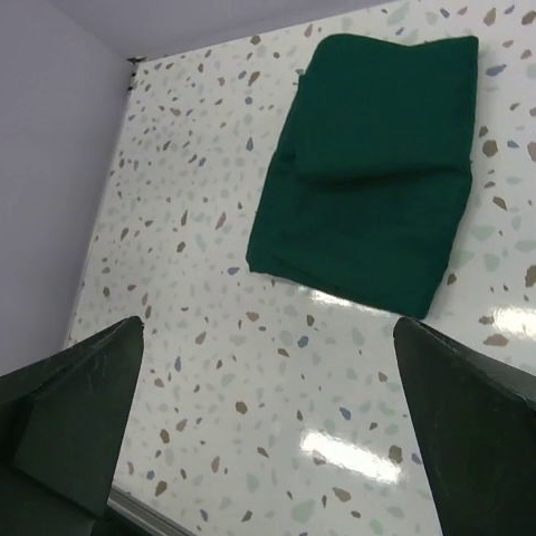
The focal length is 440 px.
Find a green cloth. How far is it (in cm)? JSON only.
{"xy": [366, 192], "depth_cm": 48.0}
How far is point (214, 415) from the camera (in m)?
0.564
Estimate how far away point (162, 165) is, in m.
0.722
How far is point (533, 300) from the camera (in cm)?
40.1
